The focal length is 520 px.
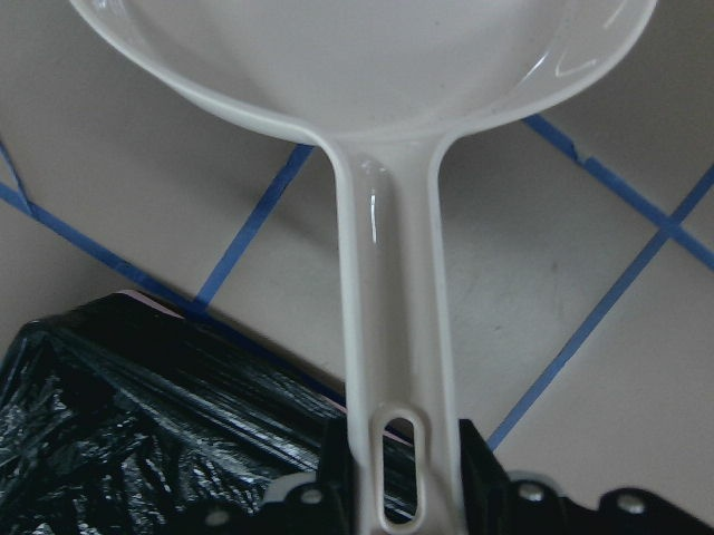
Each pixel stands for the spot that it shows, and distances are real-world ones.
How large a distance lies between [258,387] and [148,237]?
12.8 centimetres

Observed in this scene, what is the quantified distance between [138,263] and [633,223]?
340 millimetres

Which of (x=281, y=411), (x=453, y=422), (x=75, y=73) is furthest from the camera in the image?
(x=75, y=73)

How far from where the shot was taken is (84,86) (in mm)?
324

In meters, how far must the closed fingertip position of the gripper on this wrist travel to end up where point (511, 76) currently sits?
0.154

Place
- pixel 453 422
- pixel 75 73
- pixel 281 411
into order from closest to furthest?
1. pixel 453 422
2. pixel 281 411
3. pixel 75 73

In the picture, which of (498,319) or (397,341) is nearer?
(397,341)

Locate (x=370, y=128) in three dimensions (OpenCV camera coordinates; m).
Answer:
(0.004, -0.058, 0.211)

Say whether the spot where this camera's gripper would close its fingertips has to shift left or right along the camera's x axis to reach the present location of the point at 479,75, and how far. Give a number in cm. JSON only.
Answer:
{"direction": "right", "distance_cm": 3.7}

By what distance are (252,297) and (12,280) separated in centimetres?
16.0

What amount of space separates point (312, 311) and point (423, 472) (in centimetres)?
23.9

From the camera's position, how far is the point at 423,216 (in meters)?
0.149

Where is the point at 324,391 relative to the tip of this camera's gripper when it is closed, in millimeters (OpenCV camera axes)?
(-38, 30, 211)

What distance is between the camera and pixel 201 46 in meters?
0.202

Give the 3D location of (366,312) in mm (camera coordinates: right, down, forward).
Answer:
(2, 12, 145)

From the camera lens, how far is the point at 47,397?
267 millimetres

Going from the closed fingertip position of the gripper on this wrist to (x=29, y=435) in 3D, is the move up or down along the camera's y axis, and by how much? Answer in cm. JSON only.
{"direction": "down", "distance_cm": 2.9}

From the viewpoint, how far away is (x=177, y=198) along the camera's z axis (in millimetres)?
341

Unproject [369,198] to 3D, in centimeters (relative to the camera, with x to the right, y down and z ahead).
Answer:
(0.3, -2.1, 15.4)

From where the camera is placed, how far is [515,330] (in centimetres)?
37.2

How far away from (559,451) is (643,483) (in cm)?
7.6

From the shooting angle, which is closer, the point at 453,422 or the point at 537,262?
the point at 453,422

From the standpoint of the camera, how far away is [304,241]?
351 mm

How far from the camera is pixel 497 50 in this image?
8.43 inches

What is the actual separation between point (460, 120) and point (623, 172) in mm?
242

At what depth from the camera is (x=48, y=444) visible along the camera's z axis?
0.921ft

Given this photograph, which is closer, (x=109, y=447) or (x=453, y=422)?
(x=453, y=422)
